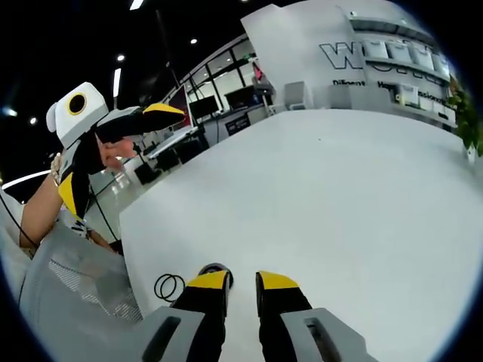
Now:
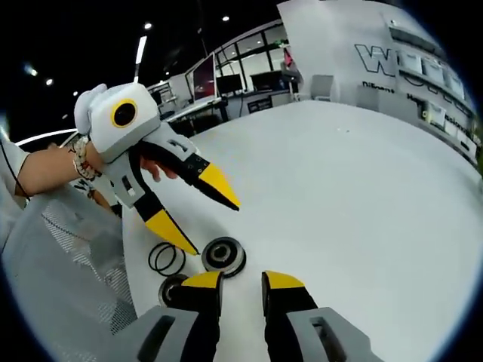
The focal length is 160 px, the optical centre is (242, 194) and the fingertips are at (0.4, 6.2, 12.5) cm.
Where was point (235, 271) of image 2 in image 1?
[229, 286]
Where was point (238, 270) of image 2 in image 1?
[229, 287]
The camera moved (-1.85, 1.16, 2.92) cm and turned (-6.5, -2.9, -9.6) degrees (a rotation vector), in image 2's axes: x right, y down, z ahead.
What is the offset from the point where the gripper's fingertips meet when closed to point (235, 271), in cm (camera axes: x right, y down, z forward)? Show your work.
In image 1: (229, 286)
Lens distortion: too large to triangulate
Depth ~ 13.5 cm
Right of the camera ~ -0.6 cm
Down from the camera ~ 7.1 cm
Offset = (right, down, depth) - fingertips = (-0.6, 7.1, 13.5) - (0.4, 6.2, 12.5) = (-1.0, 0.9, 1.0) cm
Between the fingers? maybe
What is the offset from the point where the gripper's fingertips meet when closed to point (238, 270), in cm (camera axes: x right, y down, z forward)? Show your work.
In image 1: (229, 287)
Lens distortion: too large to triangulate
Depth ~ 13.6 cm
Right of the camera ~ -0.4 cm
Down from the camera ~ 7.0 cm
Offset = (right, down, depth) - fingertips = (-0.4, 7.0, 13.6) - (0.4, 6.2, 12.5) = (-0.8, 0.8, 1.1) cm
Between the fingers? maybe
